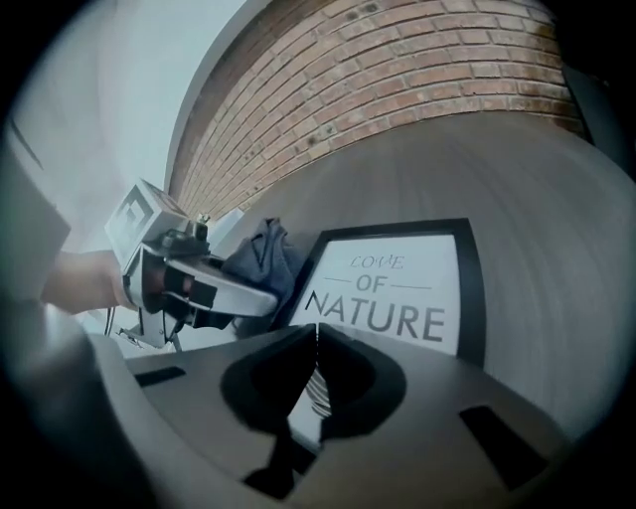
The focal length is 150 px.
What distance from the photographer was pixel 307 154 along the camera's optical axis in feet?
2.08

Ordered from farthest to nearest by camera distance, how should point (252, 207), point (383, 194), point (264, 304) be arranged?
1. point (252, 207)
2. point (383, 194)
3. point (264, 304)

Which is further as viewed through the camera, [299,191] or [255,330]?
[299,191]

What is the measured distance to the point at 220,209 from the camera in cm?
126.5

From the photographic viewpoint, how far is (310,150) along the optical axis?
616mm

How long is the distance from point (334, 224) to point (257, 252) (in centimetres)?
11.8

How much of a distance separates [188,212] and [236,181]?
133.2cm

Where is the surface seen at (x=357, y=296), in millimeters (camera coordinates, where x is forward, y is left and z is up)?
(116, -33, -37)

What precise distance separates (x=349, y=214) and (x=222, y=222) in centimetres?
117.5

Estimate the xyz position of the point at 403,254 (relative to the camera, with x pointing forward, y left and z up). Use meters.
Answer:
(0.116, -0.074, -0.003)

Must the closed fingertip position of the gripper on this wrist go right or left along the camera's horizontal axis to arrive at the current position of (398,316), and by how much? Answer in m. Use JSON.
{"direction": "right", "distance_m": 0.063}

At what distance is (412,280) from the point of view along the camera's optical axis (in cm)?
9.8

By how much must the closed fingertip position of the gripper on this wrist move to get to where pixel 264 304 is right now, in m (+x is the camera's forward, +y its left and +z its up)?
(0.014, 0.037, 0.007)

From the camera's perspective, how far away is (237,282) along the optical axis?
11.4 cm

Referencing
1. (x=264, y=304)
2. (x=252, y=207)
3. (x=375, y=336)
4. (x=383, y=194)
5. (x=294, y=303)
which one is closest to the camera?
(x=375, y=336)

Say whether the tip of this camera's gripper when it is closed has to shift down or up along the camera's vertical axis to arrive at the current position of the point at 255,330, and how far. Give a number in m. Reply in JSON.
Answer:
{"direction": "down", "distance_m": 0.039}

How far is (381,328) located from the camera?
3.57 inches

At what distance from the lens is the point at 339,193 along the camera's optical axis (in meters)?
0.28

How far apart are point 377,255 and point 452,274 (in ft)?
0.21

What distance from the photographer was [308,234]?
232 mm

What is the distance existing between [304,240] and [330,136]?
1.856ft

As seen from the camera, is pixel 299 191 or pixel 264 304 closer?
pixel 264 304

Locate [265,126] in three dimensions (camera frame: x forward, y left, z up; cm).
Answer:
(57.5, 23.9, 59.7)

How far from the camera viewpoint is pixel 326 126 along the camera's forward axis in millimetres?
510

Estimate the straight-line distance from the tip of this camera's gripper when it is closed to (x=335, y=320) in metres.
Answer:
0.02

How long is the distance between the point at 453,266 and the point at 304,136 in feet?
2.38
